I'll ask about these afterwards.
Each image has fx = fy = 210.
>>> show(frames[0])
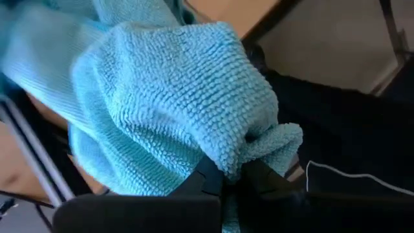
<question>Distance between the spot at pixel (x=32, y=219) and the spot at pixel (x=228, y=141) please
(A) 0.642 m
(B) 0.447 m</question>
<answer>(B) 0.447 m</answer>
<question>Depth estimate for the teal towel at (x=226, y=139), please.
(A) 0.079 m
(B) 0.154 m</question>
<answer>(A) 0.079 m</answer>
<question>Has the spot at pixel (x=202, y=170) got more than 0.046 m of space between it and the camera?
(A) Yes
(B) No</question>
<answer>(A) Yes</answer>
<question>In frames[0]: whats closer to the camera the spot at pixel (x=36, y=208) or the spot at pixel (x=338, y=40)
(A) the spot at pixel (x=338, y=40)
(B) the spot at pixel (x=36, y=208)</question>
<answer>(B) the spot at pixel (x=36, y=208)</answer>
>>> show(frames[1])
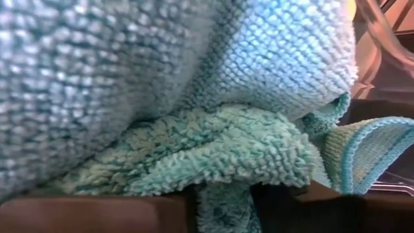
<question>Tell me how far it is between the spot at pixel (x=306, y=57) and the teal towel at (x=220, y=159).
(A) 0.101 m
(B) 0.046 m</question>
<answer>(B) 0.046 m</answer>
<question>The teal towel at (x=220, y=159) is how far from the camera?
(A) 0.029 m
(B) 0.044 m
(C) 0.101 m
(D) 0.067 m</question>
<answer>(D) 0.067 m</answer>
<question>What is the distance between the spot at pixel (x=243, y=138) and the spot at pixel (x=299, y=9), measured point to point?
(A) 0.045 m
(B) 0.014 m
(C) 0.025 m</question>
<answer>(A) 0.045 m</answer>
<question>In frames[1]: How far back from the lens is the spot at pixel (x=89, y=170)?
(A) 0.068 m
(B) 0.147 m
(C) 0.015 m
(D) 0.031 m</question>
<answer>(A) 0.068 m</answer>
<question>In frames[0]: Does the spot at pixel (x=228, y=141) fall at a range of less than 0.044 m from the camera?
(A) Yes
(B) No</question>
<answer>(B) No</answer>
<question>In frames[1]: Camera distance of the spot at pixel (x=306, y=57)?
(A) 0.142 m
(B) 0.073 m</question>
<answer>(B) 0.073 m</answer>
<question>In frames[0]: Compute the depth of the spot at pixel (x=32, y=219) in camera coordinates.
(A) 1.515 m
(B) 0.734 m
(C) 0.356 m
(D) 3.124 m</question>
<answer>(C) 0.356 m</answer>
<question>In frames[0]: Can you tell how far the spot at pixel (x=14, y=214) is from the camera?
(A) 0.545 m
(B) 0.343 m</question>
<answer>(B) 0.343 m</answer>
